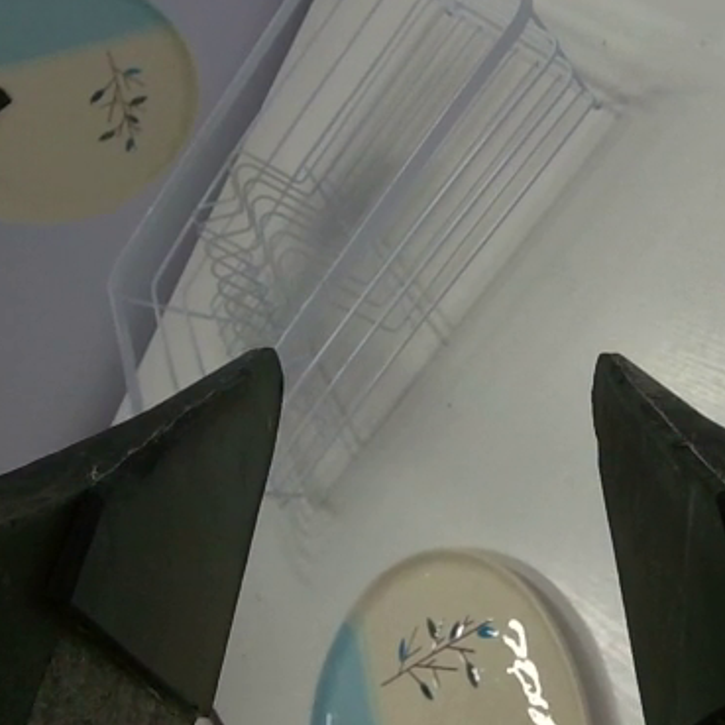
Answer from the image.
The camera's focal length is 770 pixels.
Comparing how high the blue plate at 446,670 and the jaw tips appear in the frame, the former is lower.
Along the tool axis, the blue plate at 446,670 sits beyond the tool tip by 0.023 m.
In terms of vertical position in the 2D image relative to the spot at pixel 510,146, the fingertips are further down.
